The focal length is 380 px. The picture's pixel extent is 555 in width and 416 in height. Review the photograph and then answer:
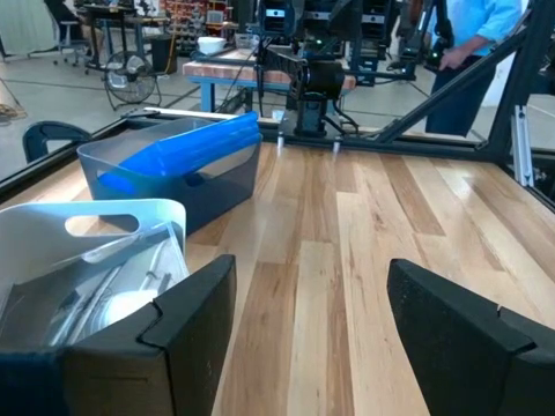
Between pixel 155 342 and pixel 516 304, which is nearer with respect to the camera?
pixel 155 342

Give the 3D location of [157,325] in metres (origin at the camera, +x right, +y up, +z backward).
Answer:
(-0.020, -0.020, -0.064)

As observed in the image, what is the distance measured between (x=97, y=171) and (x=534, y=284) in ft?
1.551

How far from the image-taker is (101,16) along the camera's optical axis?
371.5 centimetres

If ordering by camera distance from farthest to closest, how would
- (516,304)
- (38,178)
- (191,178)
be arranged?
(38,178) → (191,178) → (516,304)

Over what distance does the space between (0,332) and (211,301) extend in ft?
0.878

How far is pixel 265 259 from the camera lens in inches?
15.51

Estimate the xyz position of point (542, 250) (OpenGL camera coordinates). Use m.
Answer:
(0.314, -0.050, -0.430)

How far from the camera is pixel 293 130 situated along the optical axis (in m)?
0.765

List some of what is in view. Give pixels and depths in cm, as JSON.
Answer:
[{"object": "blue cases", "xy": [192, 146], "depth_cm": 41.1}, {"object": "white tub", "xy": [52, 220], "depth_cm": 30.8}]

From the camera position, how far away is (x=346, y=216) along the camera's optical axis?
1.600ft

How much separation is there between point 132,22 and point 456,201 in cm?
407.4

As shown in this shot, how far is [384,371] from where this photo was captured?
10.74 inches

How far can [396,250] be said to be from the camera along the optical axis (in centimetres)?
42.0

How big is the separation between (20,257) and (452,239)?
44.0 centimetres

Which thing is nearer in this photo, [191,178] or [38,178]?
[191,178]

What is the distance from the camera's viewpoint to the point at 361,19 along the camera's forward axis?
523mm

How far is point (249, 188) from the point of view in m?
0.517
